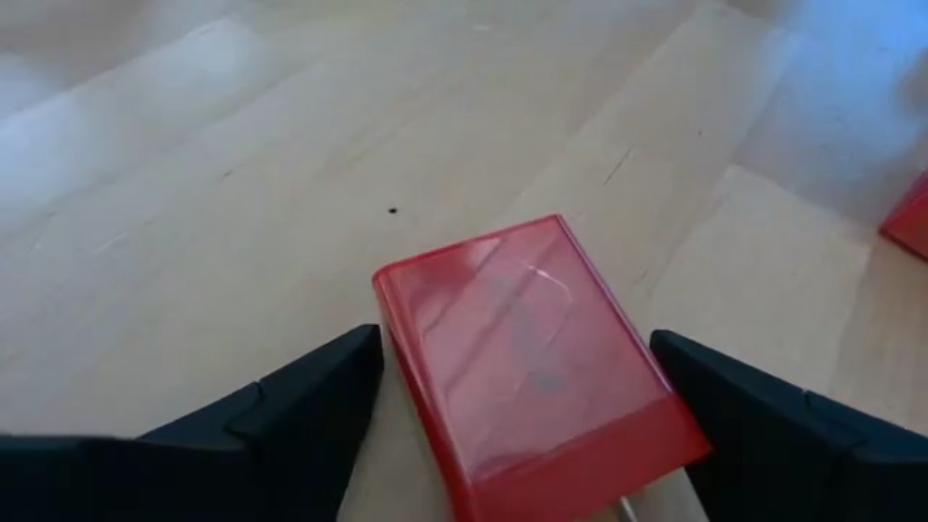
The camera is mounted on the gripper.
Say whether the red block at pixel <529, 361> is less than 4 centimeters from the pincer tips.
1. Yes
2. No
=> 1. Yes
